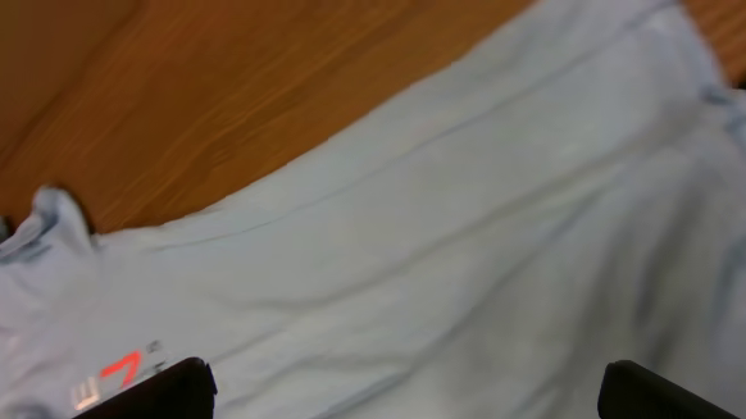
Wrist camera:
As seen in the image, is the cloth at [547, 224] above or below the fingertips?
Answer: Above
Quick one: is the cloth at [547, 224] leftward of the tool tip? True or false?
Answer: False
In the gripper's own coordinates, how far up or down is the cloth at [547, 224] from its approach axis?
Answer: Down: 2.5 centimeters
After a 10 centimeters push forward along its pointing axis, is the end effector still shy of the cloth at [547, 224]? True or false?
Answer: True
